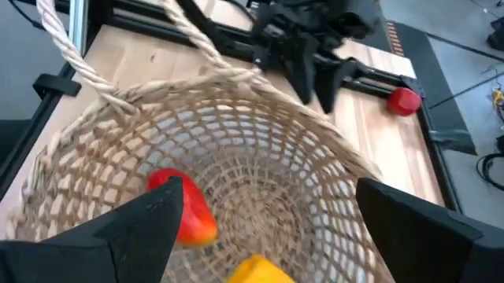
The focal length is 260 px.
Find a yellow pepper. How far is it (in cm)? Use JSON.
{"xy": [256, 270], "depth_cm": 29.6}
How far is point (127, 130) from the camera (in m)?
0.287
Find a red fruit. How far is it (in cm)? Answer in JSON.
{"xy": [405, 101], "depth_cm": 56.1}
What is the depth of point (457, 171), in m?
1.807
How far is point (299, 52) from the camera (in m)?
0.311
